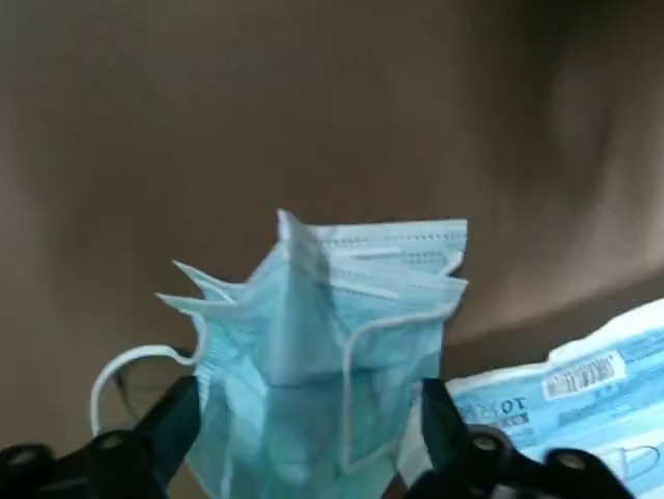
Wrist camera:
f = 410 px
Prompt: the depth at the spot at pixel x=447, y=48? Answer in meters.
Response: 0.128 m

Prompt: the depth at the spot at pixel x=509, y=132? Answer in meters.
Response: 0.140 m

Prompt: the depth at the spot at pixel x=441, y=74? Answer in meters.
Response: 0.131 m

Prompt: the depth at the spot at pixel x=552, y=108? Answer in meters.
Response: 0.138 m

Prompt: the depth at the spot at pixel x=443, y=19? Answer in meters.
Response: 0.125 m

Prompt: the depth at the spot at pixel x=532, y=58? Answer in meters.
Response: 0.132 m

